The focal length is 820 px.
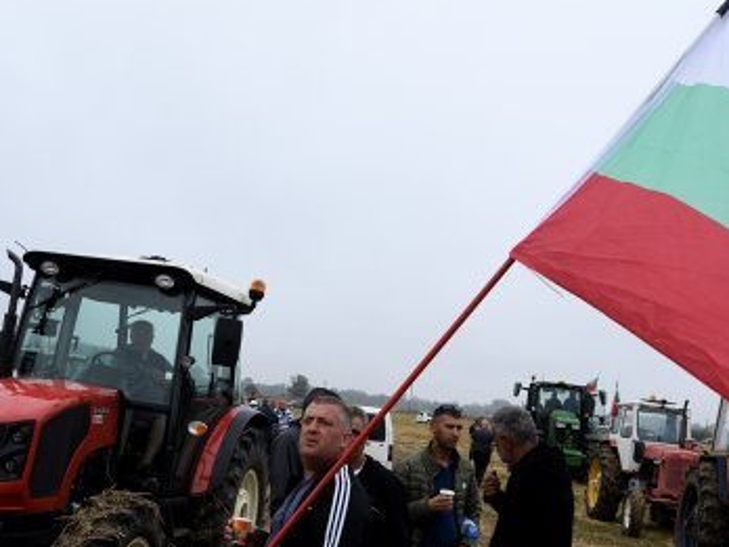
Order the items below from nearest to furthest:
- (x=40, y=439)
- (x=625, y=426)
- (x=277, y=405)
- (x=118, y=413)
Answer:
1. (x=40, y=439)
2. (x=118, y=413)
3. (x=277, y=405)
4. (x=625, y=426)

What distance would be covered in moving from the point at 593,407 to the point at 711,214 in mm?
16903

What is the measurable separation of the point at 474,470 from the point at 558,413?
14014 millimetres

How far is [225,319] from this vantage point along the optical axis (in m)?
5.96

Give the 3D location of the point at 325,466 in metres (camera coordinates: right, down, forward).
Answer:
(-0.15, 0.73, 2.95)

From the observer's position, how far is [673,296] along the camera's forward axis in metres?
2.68

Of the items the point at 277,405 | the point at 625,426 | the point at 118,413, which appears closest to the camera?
the point at 118,413

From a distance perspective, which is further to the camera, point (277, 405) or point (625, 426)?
point (625, 426)

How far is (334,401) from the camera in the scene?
3012 millimetres

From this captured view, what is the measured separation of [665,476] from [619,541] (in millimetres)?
1314

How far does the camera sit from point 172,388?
5465mm

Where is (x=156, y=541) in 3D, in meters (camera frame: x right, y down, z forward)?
(-1.19, 1.55, 4.45)

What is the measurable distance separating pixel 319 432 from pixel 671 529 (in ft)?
40.6

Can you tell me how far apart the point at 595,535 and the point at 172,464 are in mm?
8681

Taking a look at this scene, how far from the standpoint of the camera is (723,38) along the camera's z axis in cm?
359

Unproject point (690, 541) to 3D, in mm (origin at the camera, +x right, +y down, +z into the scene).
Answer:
(3896, 3264, 9500)

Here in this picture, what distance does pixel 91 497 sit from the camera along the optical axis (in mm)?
4688

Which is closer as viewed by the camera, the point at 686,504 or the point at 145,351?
the point at 145,351

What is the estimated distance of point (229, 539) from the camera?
5585 mm

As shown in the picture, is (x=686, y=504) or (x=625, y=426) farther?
(x=625, y=426)

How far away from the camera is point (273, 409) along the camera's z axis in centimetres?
733

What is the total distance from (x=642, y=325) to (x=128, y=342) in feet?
12.9

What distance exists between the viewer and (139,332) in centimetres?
565
